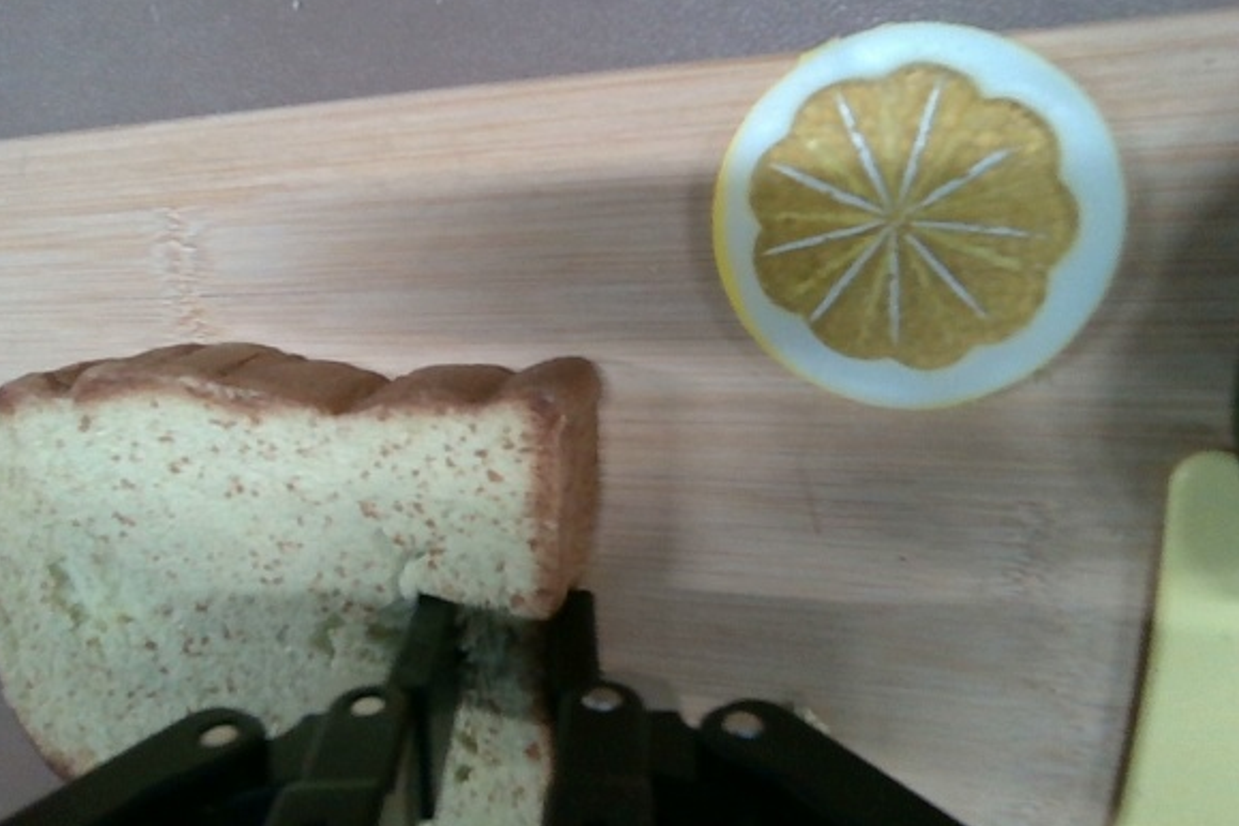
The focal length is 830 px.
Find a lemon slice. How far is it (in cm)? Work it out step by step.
Pixel: (921, 200)
Edges: (715, 215), (1124, 215)
Apparent size = 1124 - 715 = 409 px
Physical size ≈ 5.8 cm
Depth = focal length * physical size / apparent size = 830 * 5.8 / 409 = 11.8 cm
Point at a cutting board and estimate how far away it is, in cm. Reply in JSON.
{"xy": [929, 576], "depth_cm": 14.0}
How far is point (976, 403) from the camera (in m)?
0.131
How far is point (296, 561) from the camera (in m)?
0.158
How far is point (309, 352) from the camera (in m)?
0.167
